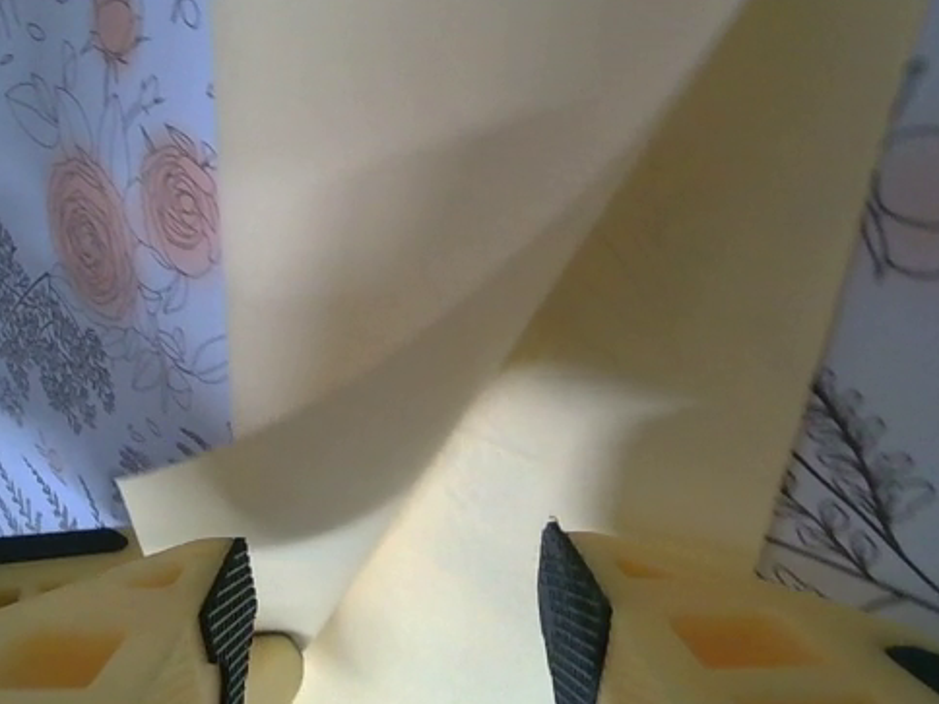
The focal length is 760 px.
What horizontal-and-vertical displacement aligns the gripper with the sheet at pixel (540, 202)? Answer in a sentence. For a straight-on approach to the sheet at pixel (540, 202), shift the end effector 1.8 cm to the right and 4.1 cm up.
I need the approach-axis distance from the fingertips to the sheet at pixel (540, 202). Answer in a sentence. To be level with the sheet at pixel (540, 202), the gripper must still advance 1.9 cm.
